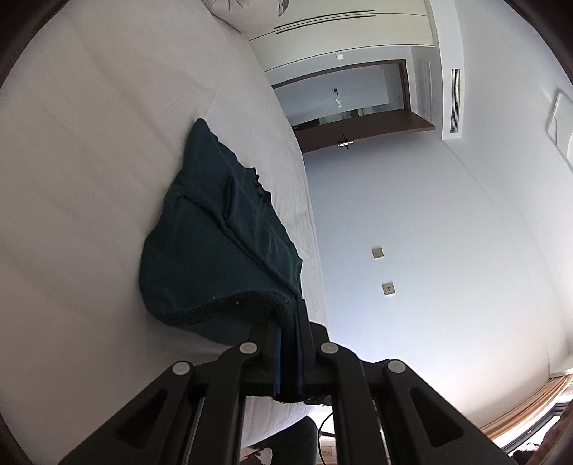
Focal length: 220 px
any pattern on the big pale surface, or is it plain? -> plain, with faint wrinkles
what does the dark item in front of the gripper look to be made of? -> It looks like soft fabric.
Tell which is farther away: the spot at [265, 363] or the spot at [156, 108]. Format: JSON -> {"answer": "spot at [156, 108]"}
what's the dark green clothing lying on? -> It's lying on a large pale, cloth-like surface.
